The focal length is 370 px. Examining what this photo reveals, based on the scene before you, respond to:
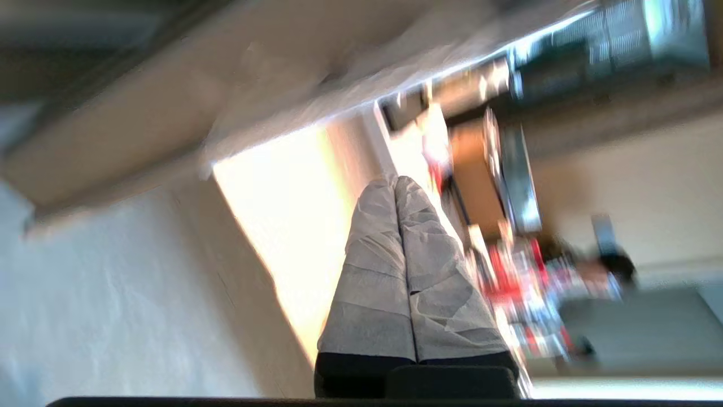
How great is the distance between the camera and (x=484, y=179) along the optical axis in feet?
3.584

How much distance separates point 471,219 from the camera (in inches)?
46.87
